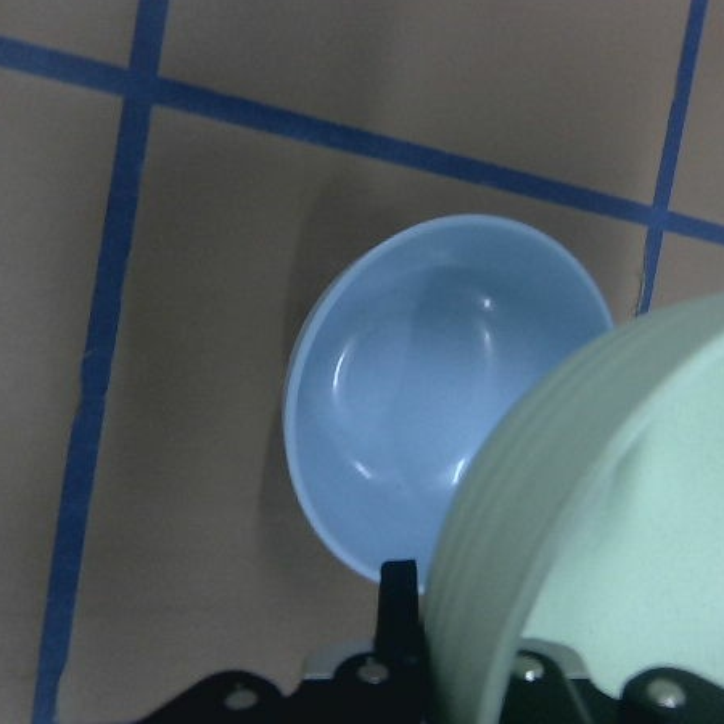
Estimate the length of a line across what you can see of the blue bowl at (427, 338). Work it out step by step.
Real size ≈ 13.1 cm
Edge pixels: (312, 525), (528, 225)
Size in the image = √((528 − 312)² + (525 − 225)²) = 370 px
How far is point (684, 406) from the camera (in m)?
0.17
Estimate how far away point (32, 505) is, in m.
0.27
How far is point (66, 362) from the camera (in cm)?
26.7
